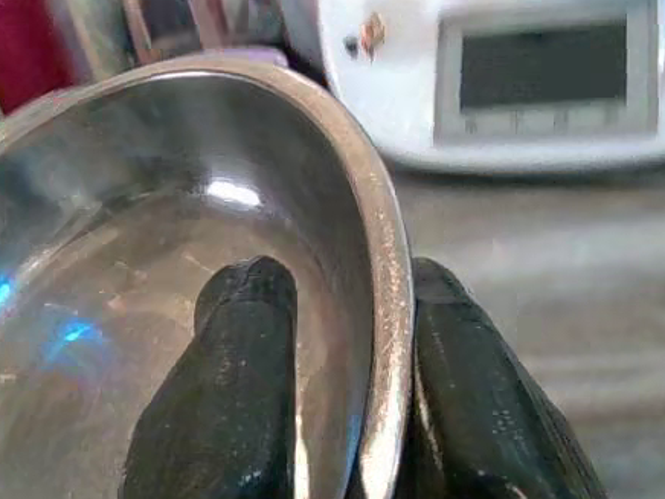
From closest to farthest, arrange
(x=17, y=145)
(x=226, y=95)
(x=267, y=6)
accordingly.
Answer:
(x=226, y=95) < (x=17, y=145) < (x=267, y=6)

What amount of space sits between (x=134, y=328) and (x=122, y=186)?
0.04m

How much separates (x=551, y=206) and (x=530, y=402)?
27.1 centimetres

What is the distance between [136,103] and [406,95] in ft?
0.75

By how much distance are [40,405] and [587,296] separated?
20.4 cm

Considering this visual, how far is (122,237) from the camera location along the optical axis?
0.17 metres

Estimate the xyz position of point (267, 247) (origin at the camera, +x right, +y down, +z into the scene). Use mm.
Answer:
(-15, 0, 146)

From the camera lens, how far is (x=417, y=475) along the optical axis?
2.61 inches

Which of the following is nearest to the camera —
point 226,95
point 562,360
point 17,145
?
point 226,95

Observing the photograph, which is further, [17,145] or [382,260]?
[17,145]

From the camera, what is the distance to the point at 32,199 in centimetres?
17.2

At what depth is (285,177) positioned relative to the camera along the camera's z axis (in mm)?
135

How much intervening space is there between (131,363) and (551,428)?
11.9 centimetres

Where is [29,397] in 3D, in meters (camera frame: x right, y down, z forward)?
(-0.082, 0.040, 0.162)

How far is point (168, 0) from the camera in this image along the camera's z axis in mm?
475

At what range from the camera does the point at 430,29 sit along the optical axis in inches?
14.05

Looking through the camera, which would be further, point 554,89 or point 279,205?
point 554,89

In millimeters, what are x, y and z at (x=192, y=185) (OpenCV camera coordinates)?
(-37, -17, 164)

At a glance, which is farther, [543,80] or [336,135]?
[543,80]

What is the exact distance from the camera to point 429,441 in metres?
0.06

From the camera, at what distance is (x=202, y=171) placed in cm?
15.9

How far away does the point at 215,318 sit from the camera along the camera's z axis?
0.08 m

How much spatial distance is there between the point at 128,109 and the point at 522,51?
0.811 feet
